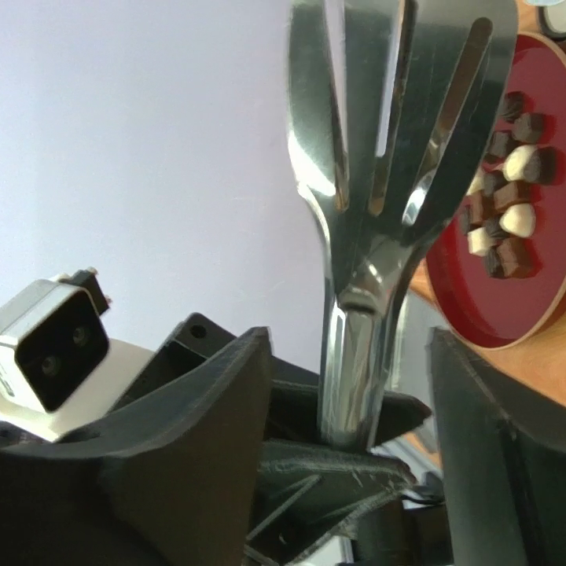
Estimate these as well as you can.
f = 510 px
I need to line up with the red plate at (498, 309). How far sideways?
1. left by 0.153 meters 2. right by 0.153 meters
2
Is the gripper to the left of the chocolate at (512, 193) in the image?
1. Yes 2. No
1
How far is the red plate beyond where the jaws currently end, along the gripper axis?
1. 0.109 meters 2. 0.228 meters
2
